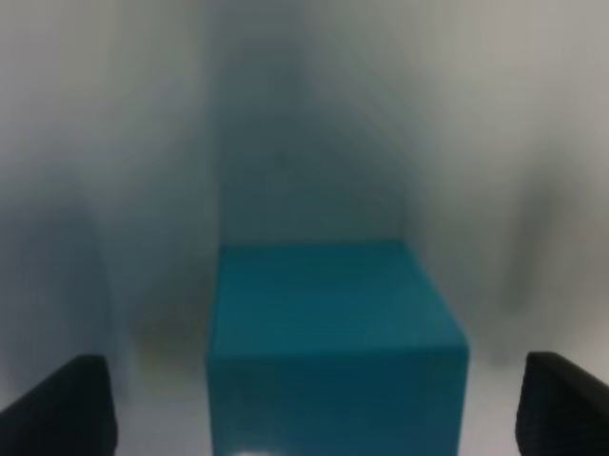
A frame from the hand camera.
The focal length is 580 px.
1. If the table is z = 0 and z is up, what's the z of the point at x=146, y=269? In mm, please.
Approximately 0 millimeters.
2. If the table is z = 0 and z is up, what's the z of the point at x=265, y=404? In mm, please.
Approximately 35 millimeters.
